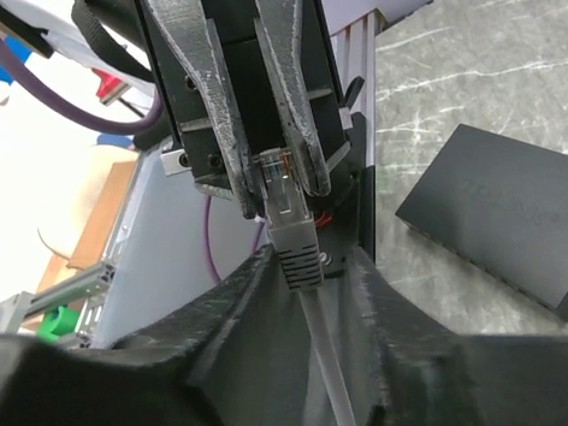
Report the depth value at the spot at pixel (59, 326).
approx. 0.852 metres
Distance of the spot at pixel (415, 224) from the lens?
approx. 0.385 metres
Are the camera and the spot at pixel (407, 89) separated by more than 0.36 metres? Reply YES or NO.
YES
Guess how far the spot at pixel (209, 93) is from the lens.
approx. 0.135 metres
For this image, determine the depth of the spot at pixel (59, 235).
approx. 1.346 metres
Quick one: depth of the spot at pixel (76, 202)?
approx. 1.392 metres
Guess how far the spot at pixel (47, 129) is from the lens.
approx. 2.329 metres
